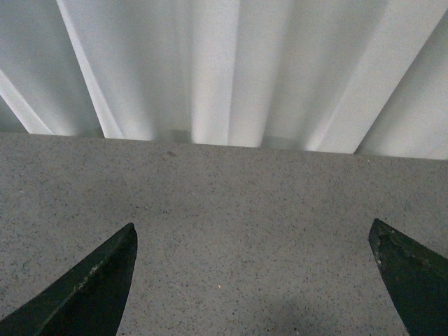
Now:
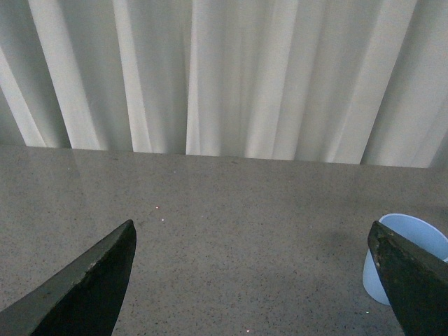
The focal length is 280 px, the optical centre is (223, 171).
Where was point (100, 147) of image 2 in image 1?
out of view
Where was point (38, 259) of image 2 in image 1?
out of view
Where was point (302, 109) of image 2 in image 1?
[271, 82]
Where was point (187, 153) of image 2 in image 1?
[106, 136]
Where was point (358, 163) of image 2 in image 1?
[351, 152]
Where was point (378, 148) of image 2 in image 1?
[385, 134]
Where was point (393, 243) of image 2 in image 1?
on the gripper
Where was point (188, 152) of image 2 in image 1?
[106, 134]
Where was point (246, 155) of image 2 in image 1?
[192, 138]
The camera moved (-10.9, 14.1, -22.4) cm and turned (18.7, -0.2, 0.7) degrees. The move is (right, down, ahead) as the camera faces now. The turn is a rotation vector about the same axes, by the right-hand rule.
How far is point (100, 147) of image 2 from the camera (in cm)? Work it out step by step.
In image 1: out of view, so can't triangulate
Estimated depth ≈ 68.5 cm
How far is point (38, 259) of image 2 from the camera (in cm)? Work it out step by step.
In image 1: out of view, so can't triangulate
Estimated depth ≈ 40.3 cm
